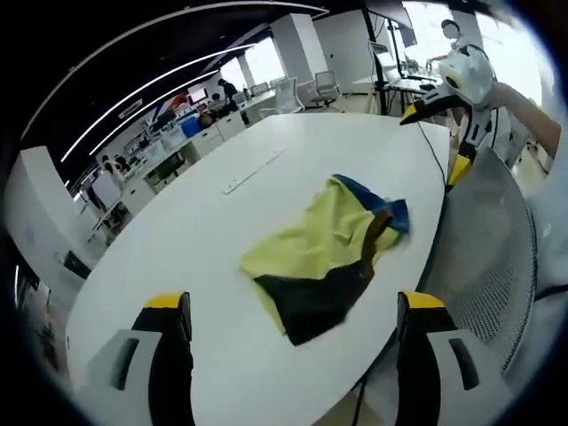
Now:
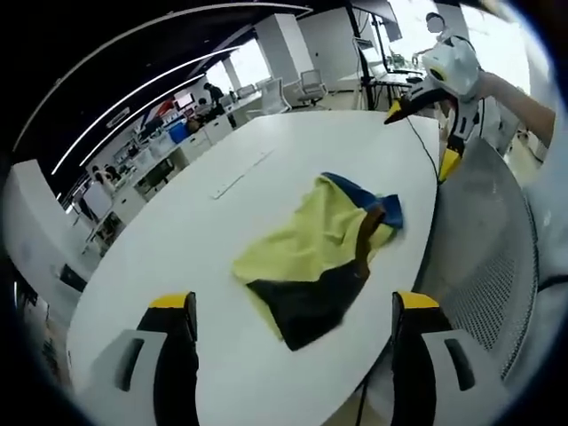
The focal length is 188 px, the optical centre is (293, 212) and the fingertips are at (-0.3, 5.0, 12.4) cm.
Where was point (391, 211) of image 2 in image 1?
[398, 215]
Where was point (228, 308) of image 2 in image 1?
[234, 301]
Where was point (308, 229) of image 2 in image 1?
[317, 228]
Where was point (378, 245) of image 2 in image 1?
[384, 248]
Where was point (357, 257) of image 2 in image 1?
[363, 258]
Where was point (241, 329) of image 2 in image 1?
[246, 323]
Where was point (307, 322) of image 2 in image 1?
[311, 318]
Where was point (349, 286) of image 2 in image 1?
[353, 285]
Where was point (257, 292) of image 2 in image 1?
[264, 287]
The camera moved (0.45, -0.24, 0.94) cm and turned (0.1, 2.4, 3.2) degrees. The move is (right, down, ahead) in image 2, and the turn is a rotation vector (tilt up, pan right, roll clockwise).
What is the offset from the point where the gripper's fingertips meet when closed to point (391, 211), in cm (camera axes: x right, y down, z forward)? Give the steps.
Same point in image 1: (398, 215)
Lens distortion: too large to triangulate
Estimated depth: about 30.5 cm
Right of the camera: about 17.6 cm
Down from the camera: about -0.2 cm
Offset = (right, down, depth) - fingertips = (17.6, -0.2, 30.5) - (-0.3, 5.0, 12.4) = (17.9, -5.2, 18.1) cm
Between the fingers? no
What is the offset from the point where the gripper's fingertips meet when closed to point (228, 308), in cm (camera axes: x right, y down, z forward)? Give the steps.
Same point in image 1: (234, 301)
Lens distortion: too large to triangulate
Estimated depth: about 29.2 cm
Right of the camera: about -11.7 cm
Down from the camera: about 17.2 cm
Offset = (right, down, depth) - fingertips = (-11.7, 17.2, 29.2) - (-0.3, 5.0, 12.4) = (-11.4, 12.2, 16.8) cm
Between the fingers? no
